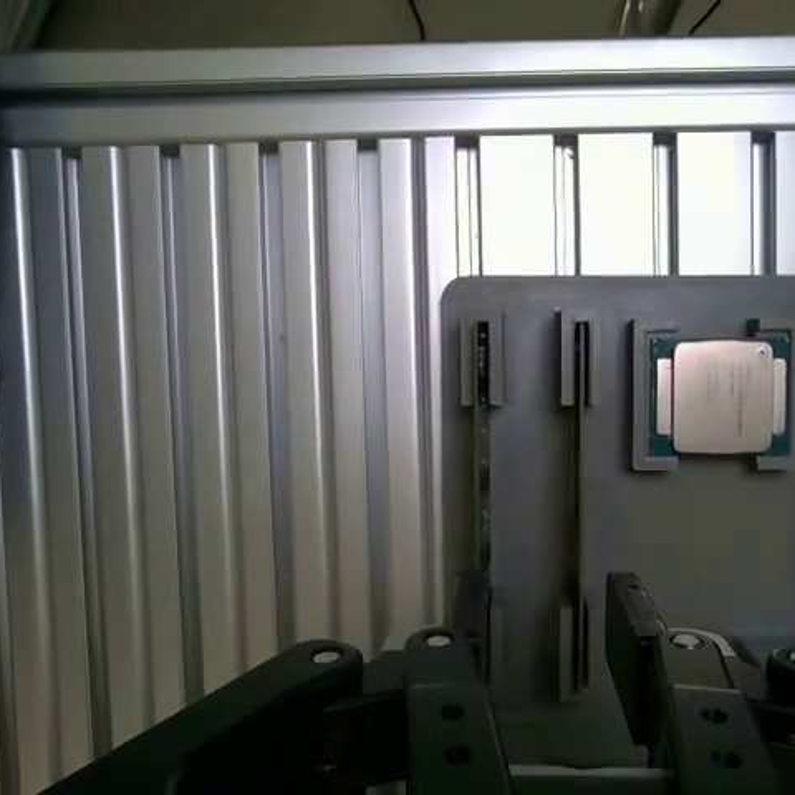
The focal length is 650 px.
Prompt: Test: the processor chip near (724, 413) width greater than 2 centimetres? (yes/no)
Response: Yes.

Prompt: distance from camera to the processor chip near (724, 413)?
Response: The estimated depth of the processor chip near (724, 413) from the camera is 24.3 centimetres.

